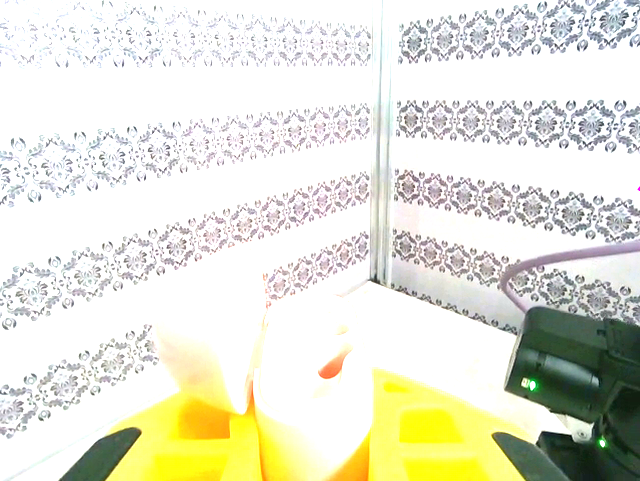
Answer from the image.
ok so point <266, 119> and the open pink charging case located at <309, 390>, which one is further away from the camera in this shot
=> Seen from the camera, of point <266, 119> and the open pink charging case located at <309, 390> the further one is point <266, 119>.
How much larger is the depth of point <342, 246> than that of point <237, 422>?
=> The difference in camera distance, point <342, 246> minus point <237, 422>, is 30.0 inches.
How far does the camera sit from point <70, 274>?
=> The z-distance from the camera to point <70, 274> is 18.4 inches.
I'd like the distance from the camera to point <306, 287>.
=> Relative to the camera, point <306, 287> sits at a depth of 30.7 inches.
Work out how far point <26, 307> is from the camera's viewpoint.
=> By my estimate, point <26, 307> is 17.4 inches from the camera.
